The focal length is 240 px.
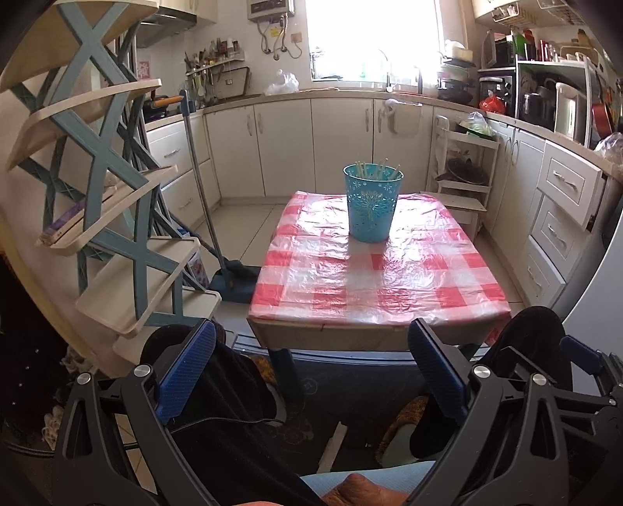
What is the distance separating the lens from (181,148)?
1.211 meters

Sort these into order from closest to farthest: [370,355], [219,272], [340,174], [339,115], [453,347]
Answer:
[453,347]
[370,355]
[219,272]
[339,115]
[340,174]

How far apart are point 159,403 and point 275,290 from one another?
37.7cm

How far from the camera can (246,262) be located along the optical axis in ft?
4.034

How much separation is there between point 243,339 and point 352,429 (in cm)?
51.0

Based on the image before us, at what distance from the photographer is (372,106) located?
1.187 metres

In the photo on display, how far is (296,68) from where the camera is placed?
59.47 inches

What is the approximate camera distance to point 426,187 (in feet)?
4.657

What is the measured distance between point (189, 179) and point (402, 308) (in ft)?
4.742

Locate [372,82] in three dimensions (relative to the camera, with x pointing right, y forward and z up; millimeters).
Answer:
(496, 1509, 1361)

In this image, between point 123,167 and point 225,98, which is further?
point 225,98

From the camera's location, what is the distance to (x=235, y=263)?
38.87 inches

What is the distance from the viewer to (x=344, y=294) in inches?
16.59

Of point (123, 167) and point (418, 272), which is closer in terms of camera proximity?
point (123, 167)

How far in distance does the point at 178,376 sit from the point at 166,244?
0.474 m

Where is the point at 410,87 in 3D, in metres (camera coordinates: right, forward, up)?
(0.798, 1.447, 1.318)

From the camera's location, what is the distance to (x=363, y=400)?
0.629 meters
